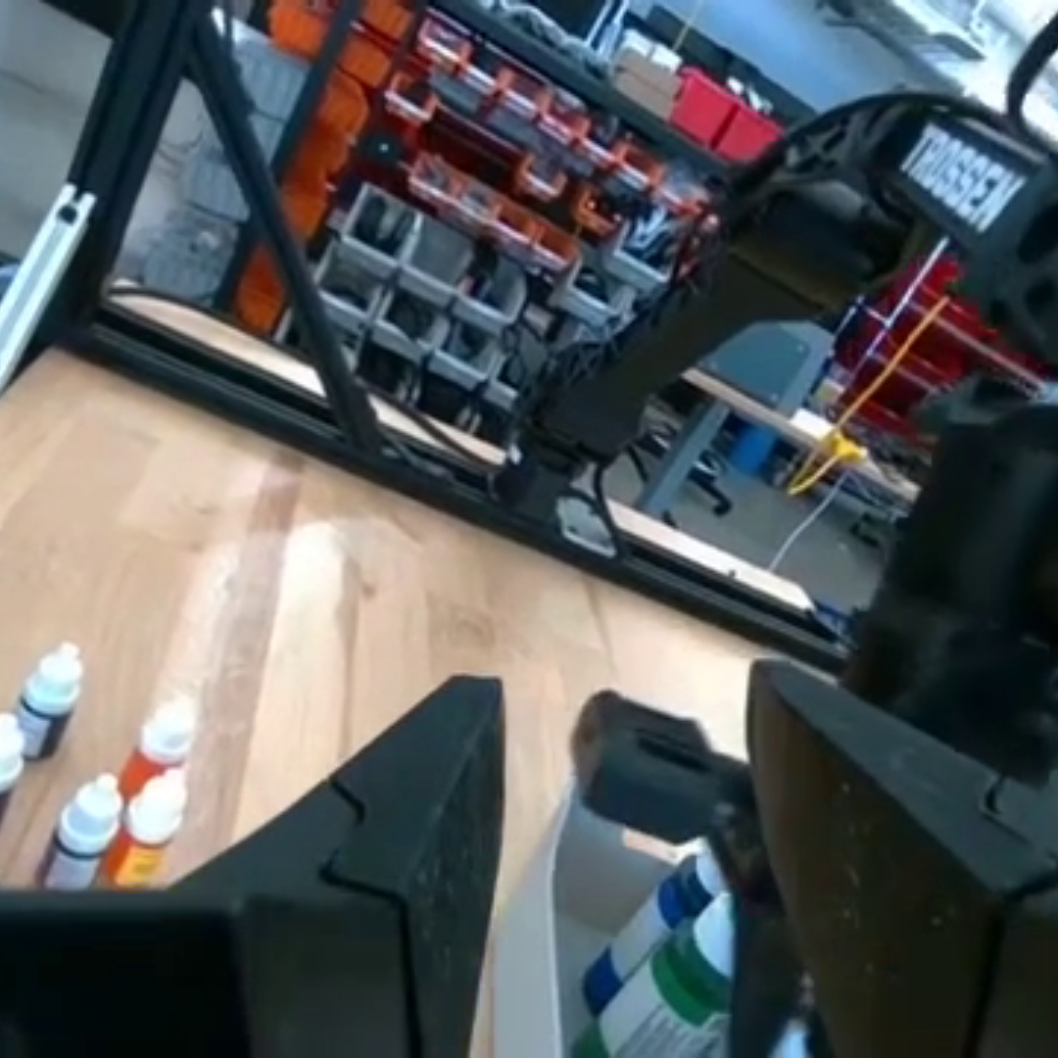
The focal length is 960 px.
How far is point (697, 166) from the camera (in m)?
2.142
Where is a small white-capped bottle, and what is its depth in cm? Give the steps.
Pixel: (51, 689)
Endpoints: (28, 755), (69, 645)
Size in pixels = √((69 − 28)² + (755 − 645)²) = 117 px
Real size ≈ 4.6 cm
Distance = focal length × real size ÷ size in pixels = 960 × 4.6 ÷ 117 = 37.7 cm
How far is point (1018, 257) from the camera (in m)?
0.245
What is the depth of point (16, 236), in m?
2.569
